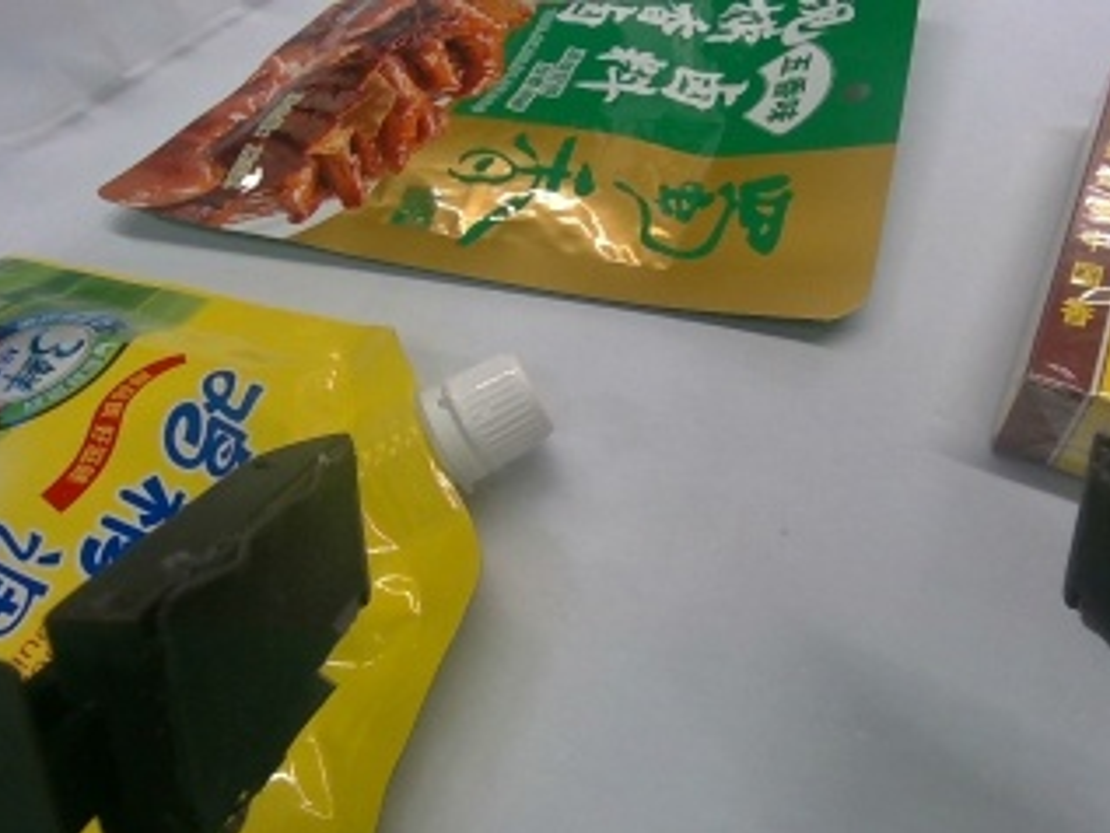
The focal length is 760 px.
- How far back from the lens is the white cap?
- 144 mm
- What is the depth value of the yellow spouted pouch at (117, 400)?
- 158 mm
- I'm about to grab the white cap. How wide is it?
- 20 mm
